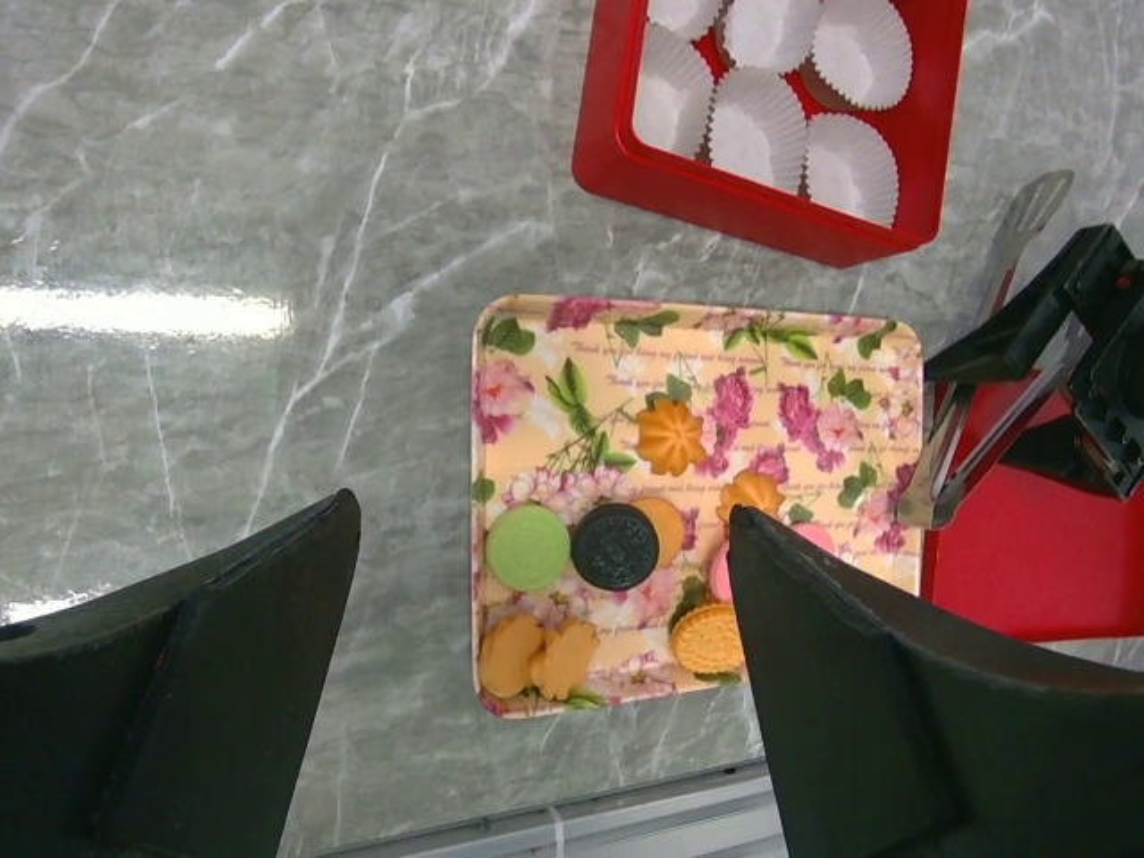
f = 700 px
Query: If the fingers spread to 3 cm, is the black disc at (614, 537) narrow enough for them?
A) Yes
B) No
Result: B)
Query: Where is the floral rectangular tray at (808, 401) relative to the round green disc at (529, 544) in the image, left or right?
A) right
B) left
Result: A)
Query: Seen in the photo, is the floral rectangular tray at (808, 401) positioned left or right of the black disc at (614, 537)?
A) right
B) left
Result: A)
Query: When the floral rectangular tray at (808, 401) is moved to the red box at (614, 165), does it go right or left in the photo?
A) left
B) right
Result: A)
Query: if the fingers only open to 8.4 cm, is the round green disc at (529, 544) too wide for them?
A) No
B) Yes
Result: A)
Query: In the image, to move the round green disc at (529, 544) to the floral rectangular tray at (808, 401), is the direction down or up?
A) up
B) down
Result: A)
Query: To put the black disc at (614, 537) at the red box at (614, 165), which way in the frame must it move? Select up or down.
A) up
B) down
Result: A)
